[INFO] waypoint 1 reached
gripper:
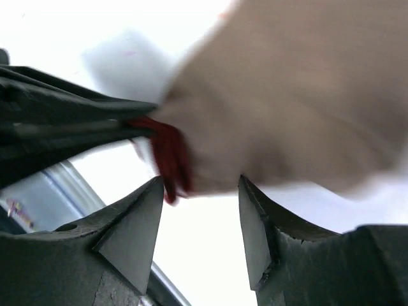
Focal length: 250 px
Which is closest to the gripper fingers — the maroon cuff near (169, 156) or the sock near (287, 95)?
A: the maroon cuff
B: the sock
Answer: A: the maroon cuff
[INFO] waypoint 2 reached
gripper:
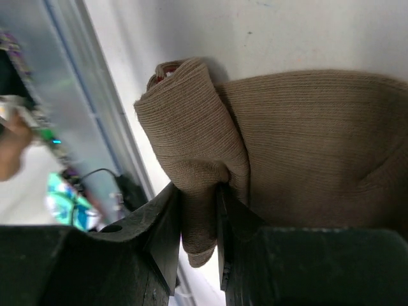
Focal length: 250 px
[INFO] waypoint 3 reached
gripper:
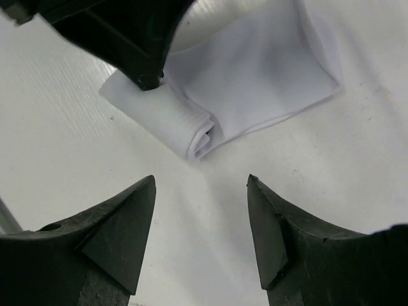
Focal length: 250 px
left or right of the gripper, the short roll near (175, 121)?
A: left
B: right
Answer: A: left
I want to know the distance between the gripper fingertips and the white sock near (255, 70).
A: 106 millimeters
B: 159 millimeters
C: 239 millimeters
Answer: A: 106 millimeters
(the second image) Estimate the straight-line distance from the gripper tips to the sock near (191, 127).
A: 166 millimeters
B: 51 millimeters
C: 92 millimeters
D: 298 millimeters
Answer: B: 51 millimeters
